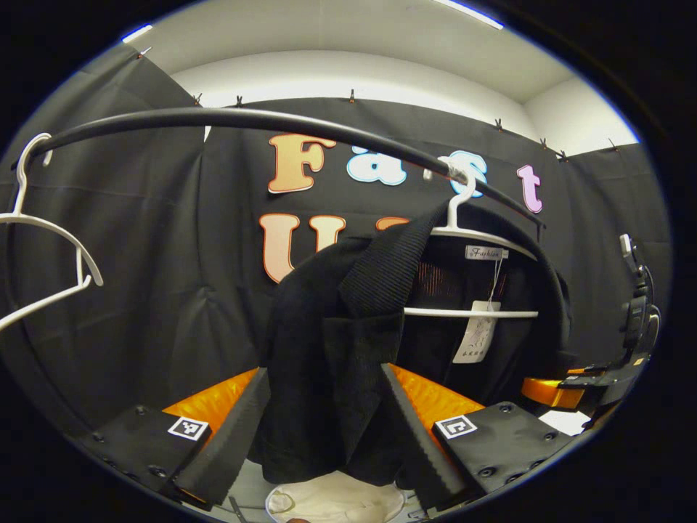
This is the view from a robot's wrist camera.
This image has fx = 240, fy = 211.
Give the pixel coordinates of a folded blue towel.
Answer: not in the image
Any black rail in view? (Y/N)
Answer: Y
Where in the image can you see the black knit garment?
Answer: (x=332, y=349)
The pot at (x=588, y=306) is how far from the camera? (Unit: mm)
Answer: no pot in this image
